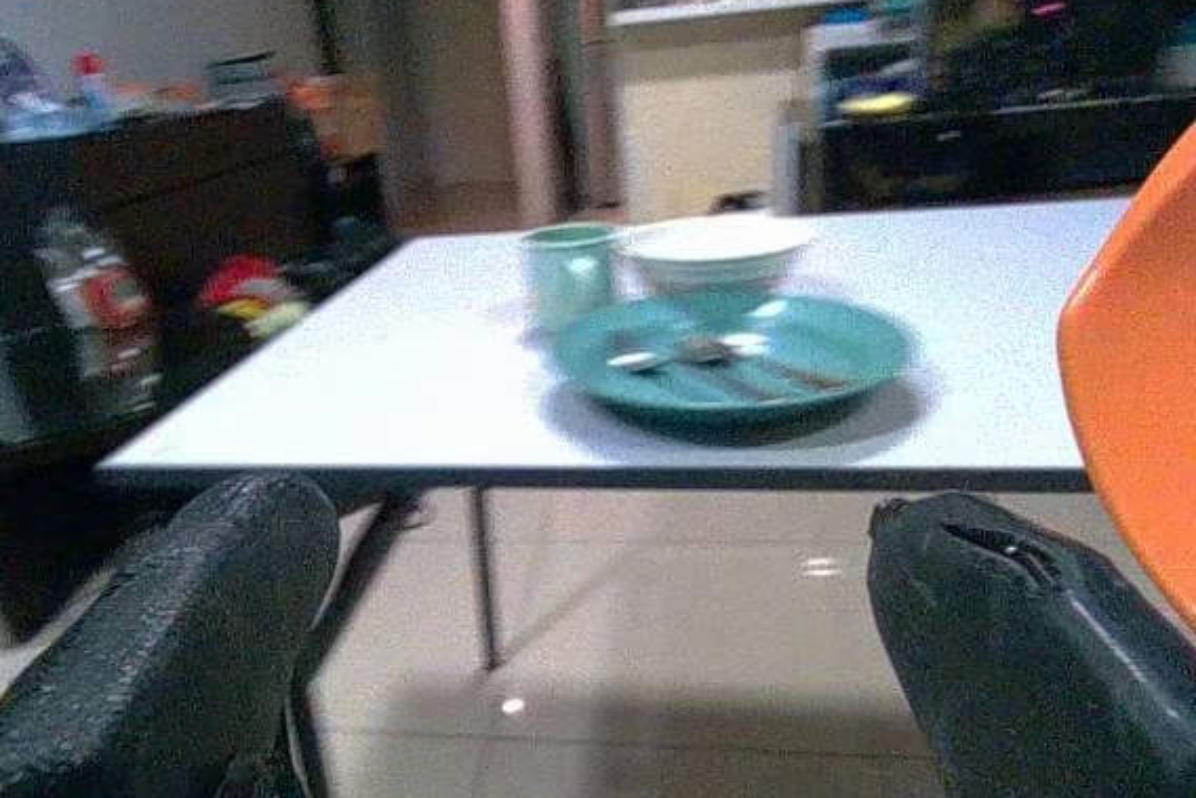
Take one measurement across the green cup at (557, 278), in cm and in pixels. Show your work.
Actual span ~ 6.9 cm
Edges: (527, 278), (611, 278)
Span in pixels = 611 - 527 = 84 px
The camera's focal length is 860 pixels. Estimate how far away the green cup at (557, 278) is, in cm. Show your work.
Depth = focal length * actual span / span in pixels = 860 * 6.9 / 84 = 70.6 cm
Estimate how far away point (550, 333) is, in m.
0.72
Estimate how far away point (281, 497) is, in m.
0.09
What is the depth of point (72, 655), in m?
0.06
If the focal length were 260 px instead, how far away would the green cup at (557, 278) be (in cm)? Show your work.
Depth = focal length * actual span / span in pixels = 260 * 6.9 / 84 = 21.4 cm
